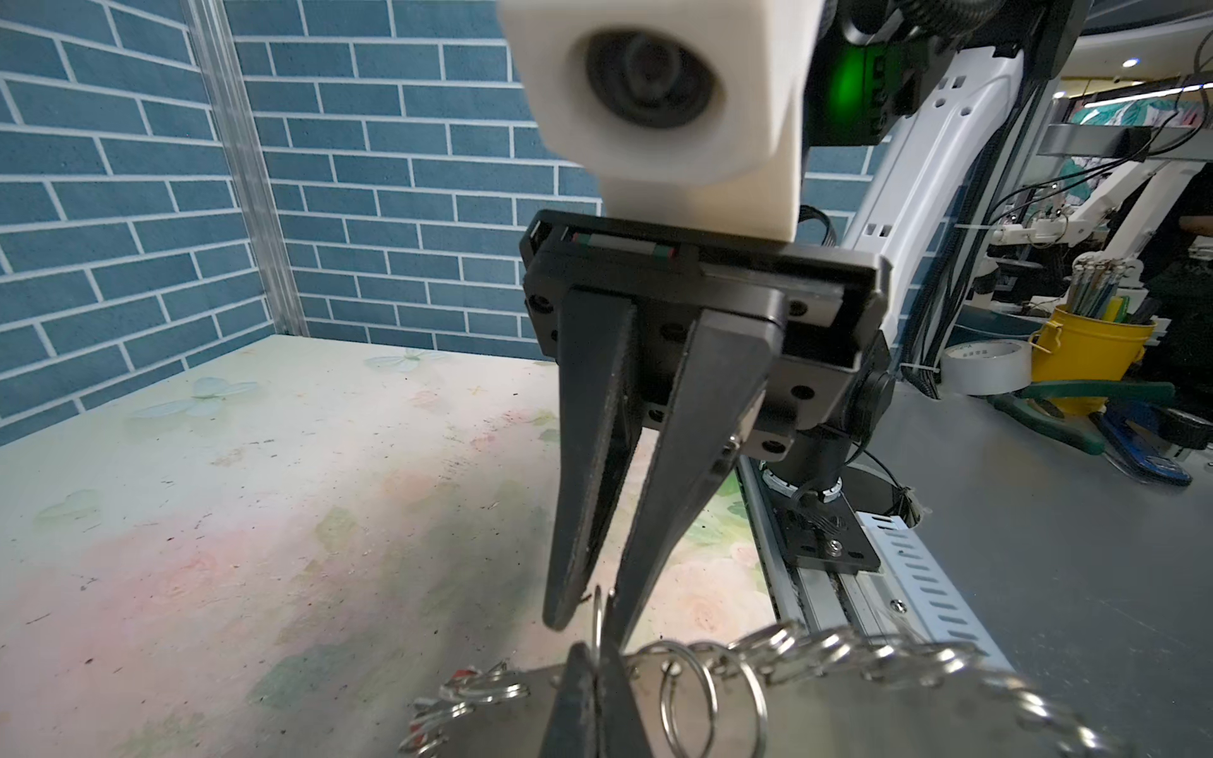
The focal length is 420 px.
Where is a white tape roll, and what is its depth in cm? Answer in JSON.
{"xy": [983, 367], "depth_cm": 57.8}
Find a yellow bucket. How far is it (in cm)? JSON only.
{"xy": [1084, 348], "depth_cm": 54.4}
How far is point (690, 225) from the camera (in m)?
0.11
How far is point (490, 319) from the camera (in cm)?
70.1
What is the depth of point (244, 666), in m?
0.24
